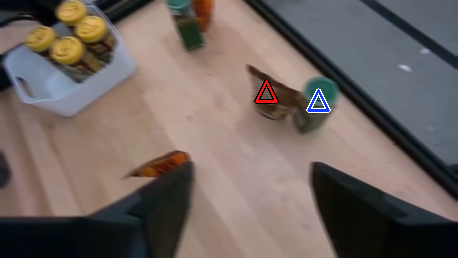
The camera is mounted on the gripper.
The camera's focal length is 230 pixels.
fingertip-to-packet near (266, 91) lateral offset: 44 mm to the right
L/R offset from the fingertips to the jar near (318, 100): 105 mm to the right
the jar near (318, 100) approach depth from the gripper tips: 203 mm
